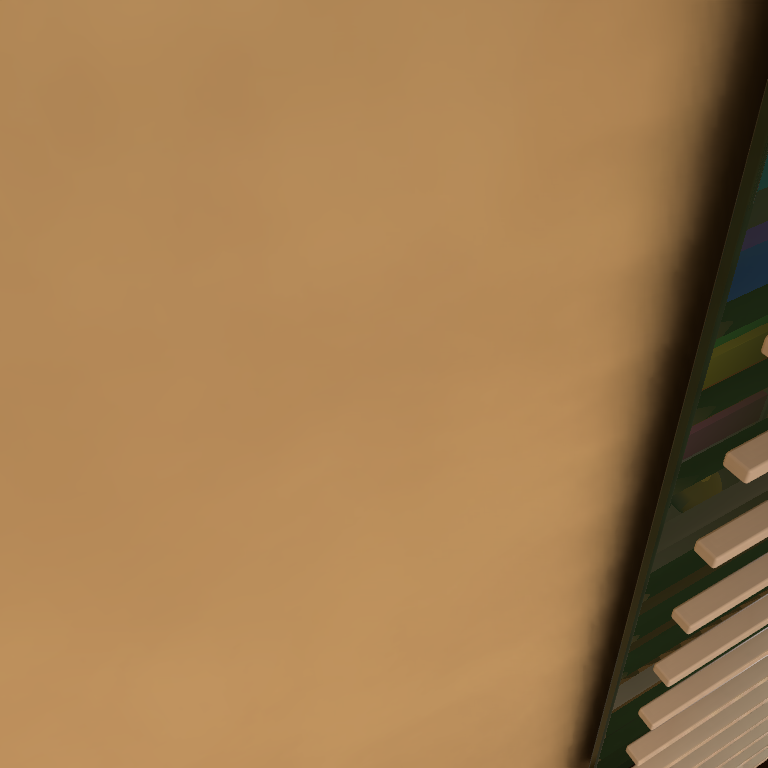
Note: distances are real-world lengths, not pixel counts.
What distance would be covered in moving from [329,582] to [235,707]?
0.13 m

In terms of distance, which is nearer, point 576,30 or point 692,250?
point 576,30

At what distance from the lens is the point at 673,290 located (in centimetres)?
49.6

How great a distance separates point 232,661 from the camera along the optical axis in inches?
20.02

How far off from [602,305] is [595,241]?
54 millimetres

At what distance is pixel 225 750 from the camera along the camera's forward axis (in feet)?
1.89

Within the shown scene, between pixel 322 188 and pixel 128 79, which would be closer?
pixel 128 79

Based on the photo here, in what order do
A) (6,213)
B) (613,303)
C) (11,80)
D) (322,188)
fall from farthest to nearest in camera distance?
(613,303) > (322,188) > (6,213) > (11,80)

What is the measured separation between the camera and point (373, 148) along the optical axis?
324 millimetres

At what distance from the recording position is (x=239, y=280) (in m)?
0.33

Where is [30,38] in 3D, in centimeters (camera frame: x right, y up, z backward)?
(-11.6, 11.4, -24.0)

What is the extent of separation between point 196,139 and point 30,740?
1.276ft

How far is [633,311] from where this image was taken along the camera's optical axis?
489mm

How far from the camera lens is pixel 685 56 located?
0.38 meters

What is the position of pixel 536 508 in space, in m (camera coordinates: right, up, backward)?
(0.122, -0.100, -0.584)

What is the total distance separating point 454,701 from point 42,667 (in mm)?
443

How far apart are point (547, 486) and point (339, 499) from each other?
19.2cm

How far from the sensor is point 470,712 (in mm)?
775

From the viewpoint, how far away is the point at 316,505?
1.481 ft

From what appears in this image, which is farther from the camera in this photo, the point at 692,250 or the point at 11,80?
the point at 692,250

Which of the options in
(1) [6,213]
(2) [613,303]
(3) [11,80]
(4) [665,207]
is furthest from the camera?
(2) [613,303]

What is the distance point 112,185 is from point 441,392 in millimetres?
230

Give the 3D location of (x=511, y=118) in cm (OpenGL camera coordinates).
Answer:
(6.1, 12.7, -35.0)
